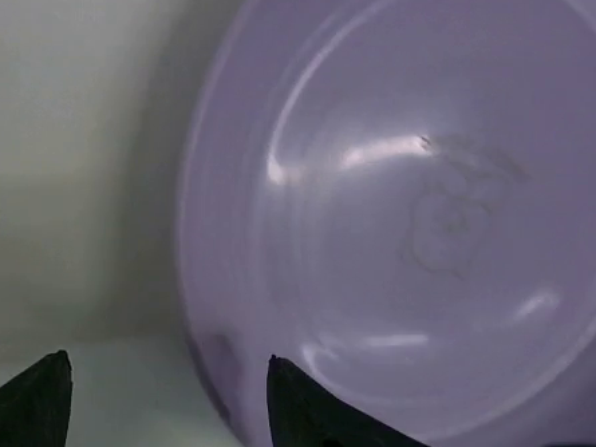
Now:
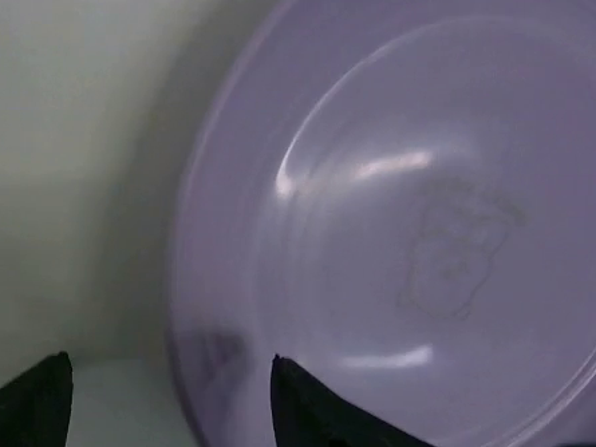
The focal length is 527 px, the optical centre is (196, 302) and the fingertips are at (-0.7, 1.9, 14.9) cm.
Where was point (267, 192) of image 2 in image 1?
[259, 185]
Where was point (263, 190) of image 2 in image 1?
[255, 184]
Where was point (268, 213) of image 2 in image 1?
[263, 205]
